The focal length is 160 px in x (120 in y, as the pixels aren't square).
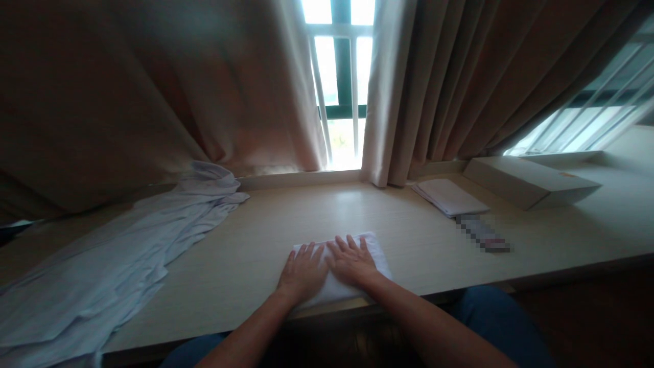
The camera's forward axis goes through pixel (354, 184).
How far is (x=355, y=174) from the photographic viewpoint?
0.816m

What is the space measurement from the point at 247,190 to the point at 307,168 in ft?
1.030

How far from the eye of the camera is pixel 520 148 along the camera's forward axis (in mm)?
1608

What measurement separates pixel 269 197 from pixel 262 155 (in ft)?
0.847

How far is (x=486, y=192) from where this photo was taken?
0.777m

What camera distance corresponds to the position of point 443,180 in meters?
0.739

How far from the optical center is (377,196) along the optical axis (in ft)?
2.455

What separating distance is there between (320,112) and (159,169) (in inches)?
31.84

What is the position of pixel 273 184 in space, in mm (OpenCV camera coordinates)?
(-392, -2, 783)

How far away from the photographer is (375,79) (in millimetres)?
513

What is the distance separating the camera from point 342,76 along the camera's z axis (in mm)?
605

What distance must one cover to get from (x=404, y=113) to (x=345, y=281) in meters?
0.651

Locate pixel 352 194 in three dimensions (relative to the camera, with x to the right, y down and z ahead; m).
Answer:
(-0.007, 0.060, 0.780)

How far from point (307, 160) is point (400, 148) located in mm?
402

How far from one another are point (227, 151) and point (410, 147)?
0.748m

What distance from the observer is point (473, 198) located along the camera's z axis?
24.47 inches

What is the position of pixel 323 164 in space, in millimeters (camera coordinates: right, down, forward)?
(-149, -135, 778)

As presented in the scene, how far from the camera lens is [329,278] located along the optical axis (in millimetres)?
375
